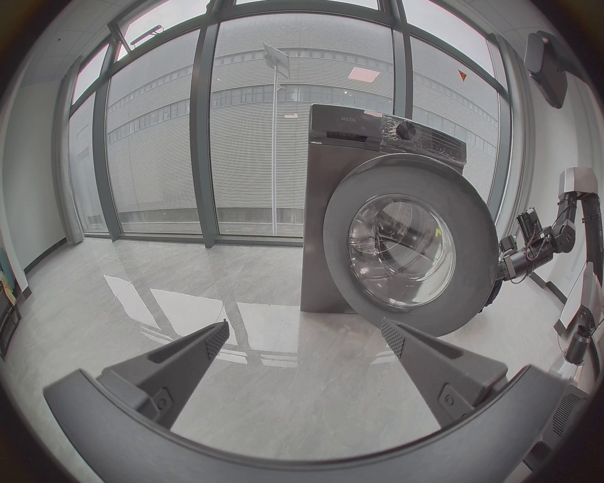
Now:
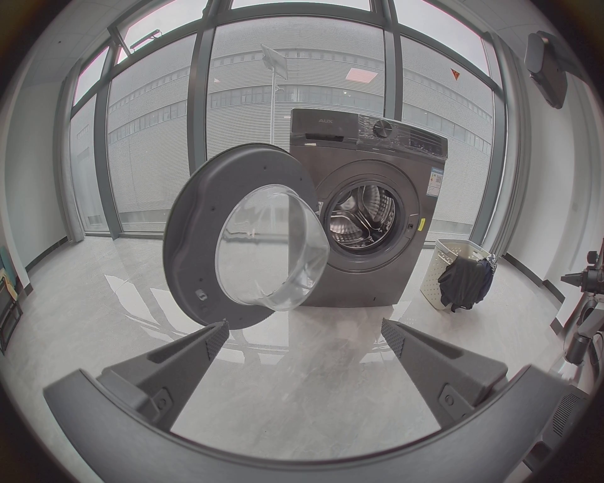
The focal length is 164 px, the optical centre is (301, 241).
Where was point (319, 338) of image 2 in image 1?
[335, 347]
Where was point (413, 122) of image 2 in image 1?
[422, 123]
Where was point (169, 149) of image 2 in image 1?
[170, 148]
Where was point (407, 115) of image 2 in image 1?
[416, 115]
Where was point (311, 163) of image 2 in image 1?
[331, 164]
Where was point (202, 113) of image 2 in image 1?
[205, 110]
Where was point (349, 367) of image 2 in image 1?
[366, 376]
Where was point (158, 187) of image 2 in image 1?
[159, 187]
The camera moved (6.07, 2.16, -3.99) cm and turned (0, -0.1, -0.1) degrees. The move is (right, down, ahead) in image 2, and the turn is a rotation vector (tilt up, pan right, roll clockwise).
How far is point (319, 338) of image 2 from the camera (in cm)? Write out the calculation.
In image 1: (335, 347)
Lens distortion: too large to triangulate
Depth ≈ 63.7 cm
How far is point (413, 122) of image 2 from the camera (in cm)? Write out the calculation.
In image 1: (422, 123)
Lens distortion: too large to triangulate
Depth ≈ 98.5 cm
